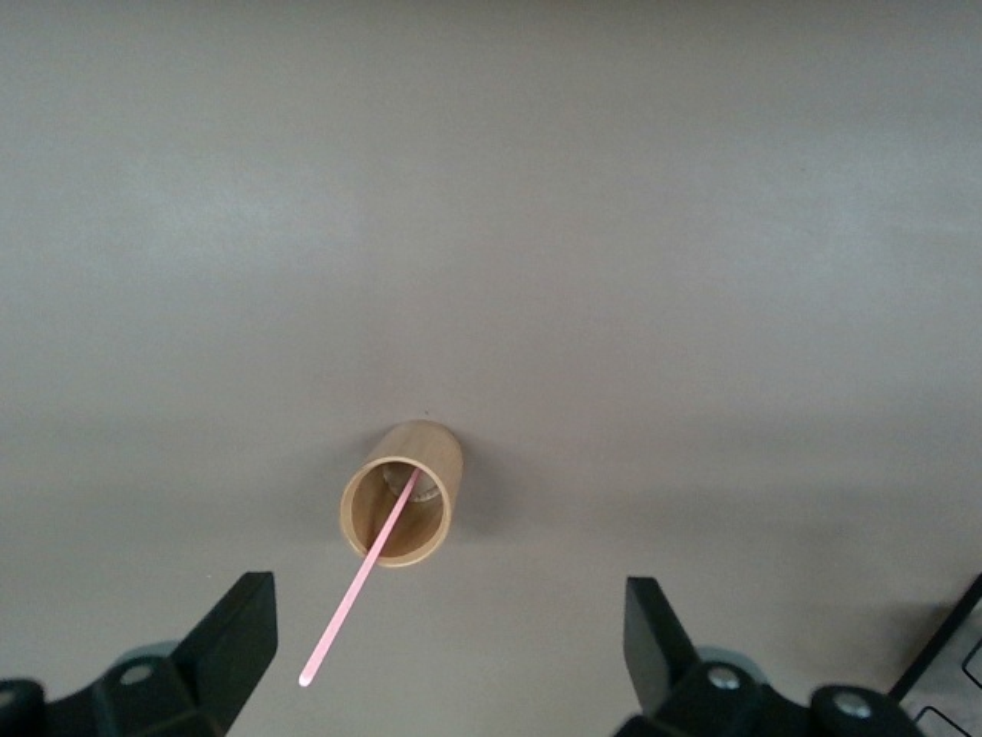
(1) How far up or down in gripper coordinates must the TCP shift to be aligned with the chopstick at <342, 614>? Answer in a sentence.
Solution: You'd move 0.123 m down.
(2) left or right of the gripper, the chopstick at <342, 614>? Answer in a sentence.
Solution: It's left for the chopstick at <342, 614>.
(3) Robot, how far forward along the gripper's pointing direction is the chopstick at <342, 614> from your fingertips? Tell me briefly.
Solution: 0.207 m along the approach axis.
